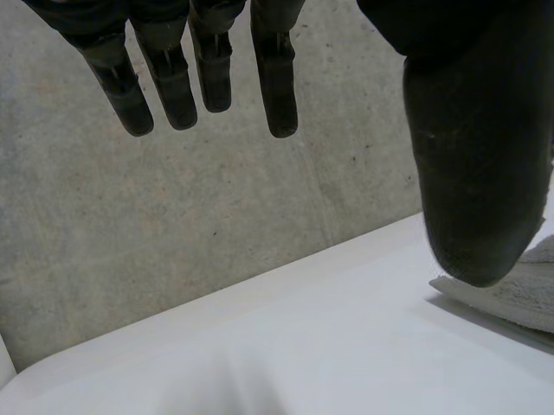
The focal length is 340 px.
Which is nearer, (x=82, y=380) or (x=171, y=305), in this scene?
(x=82, y=380)

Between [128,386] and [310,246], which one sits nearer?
[128,386]

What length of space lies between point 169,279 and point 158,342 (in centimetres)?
16.7

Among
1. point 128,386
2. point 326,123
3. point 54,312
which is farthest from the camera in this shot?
point 326,123

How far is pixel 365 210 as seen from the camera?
692mm

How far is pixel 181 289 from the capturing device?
59.8cm

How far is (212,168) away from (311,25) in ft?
1.112

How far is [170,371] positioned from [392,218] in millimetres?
525

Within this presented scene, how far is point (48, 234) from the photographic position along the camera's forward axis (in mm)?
543

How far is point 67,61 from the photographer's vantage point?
0.544 meters

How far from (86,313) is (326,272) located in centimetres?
40.1

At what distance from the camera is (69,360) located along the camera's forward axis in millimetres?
486

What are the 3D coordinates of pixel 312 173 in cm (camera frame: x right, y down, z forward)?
(6.6, -7.2, 66.0)

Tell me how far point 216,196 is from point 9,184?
32.2 centimetres

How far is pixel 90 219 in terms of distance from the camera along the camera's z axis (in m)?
0.558

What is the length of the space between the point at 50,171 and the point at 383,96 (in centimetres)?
62.7

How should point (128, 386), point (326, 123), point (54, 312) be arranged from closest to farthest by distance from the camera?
point (128, 386), point (54, 312), point (326, 123)

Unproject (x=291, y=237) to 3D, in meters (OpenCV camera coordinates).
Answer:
(0.026, 0.052, 0.651)

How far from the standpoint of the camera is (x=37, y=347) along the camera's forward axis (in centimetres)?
54.3

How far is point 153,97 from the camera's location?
1.901ft

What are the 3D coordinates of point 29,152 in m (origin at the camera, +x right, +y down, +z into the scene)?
(-0.393, -0.092, 0.533)

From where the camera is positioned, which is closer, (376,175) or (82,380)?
(82,380)

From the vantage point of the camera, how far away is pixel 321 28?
0.659 meters
